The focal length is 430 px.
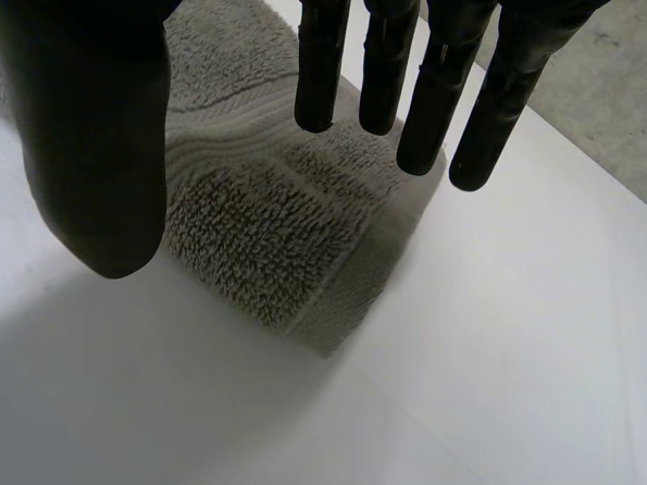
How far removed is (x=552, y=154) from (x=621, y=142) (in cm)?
12.5

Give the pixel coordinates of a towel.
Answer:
(263, 218)

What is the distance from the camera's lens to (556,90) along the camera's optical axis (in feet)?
1.818

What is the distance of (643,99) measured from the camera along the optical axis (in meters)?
0.518

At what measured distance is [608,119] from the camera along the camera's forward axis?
0.544 metres

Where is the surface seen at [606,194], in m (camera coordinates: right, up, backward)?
(0.338, 0.058, -0.513)

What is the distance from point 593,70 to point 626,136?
95 mm

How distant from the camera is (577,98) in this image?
54.7 centimetres

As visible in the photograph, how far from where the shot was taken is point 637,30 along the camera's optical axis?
490 millimetres

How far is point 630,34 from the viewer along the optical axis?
495 mm

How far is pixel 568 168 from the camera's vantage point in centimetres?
49.9

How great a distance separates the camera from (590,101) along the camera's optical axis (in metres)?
0.543

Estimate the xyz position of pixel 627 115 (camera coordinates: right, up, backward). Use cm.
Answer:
(37.8, 15.8, -53.2)
